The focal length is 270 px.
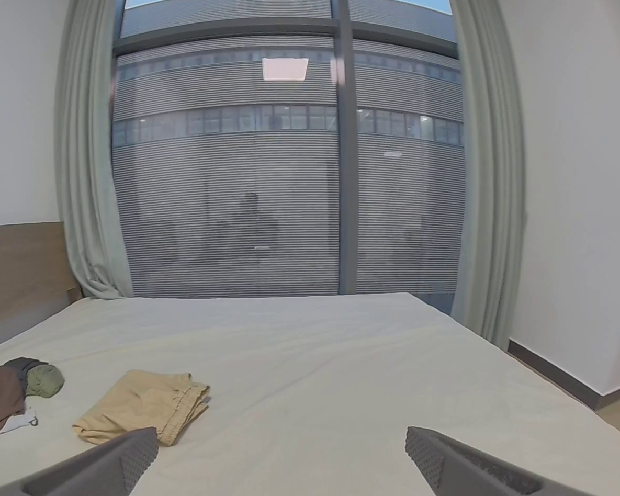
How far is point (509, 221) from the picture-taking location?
58.57 inches

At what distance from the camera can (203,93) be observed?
1.451 meters

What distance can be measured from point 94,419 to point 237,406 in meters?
0.299

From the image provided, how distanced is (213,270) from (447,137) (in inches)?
65.06

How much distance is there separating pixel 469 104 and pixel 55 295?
2.523 m

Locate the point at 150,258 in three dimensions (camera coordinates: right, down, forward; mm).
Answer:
(-952, 39, 1473)

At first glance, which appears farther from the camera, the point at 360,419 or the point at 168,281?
the point at 168,281

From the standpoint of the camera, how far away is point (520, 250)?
1498mm

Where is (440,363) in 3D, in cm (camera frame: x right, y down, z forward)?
(39.3, 32.3, 71.6)

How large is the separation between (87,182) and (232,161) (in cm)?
83.0

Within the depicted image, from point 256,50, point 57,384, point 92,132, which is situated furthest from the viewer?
point 256,50

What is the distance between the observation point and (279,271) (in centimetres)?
161.5

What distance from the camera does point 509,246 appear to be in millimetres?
1493

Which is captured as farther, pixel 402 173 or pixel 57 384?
pixel 402 173

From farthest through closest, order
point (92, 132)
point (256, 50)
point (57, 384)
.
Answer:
point (256, 50)
point (92, 132)
point (57, 384)

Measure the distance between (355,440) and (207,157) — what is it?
5.058 feet

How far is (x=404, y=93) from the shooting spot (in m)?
1.552

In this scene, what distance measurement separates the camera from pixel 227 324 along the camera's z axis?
1000 millimetres

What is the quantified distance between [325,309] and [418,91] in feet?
4.717

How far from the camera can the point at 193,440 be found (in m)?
0.392

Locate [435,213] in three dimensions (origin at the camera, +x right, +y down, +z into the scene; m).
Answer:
(0.758, -0.226, 1.608)

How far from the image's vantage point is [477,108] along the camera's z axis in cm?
142.4

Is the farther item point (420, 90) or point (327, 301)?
point (420, 90)
